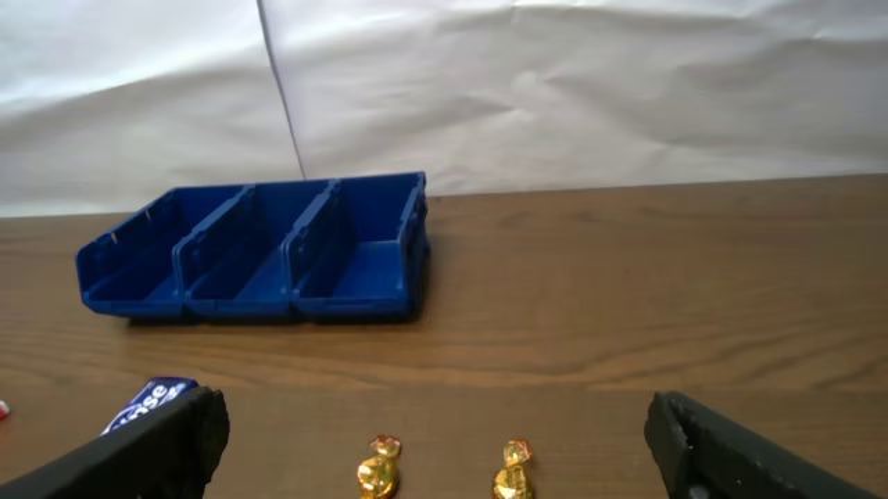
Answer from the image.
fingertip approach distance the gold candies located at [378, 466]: 0.100 m
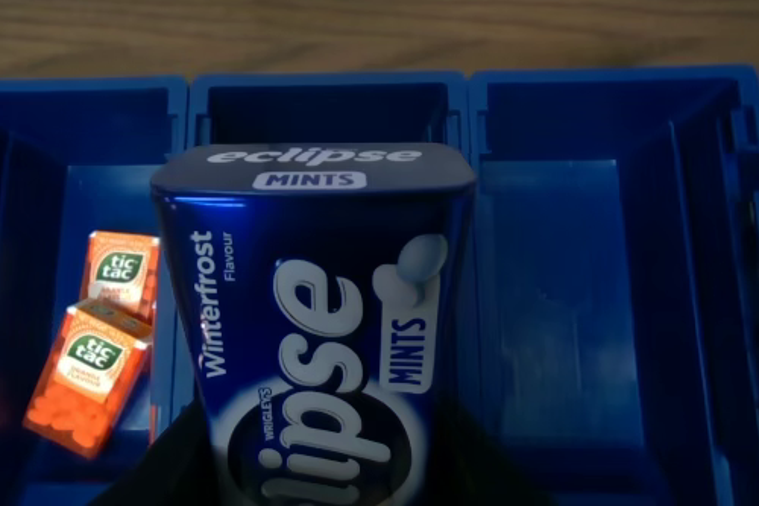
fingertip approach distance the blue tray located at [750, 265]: 0.070 m
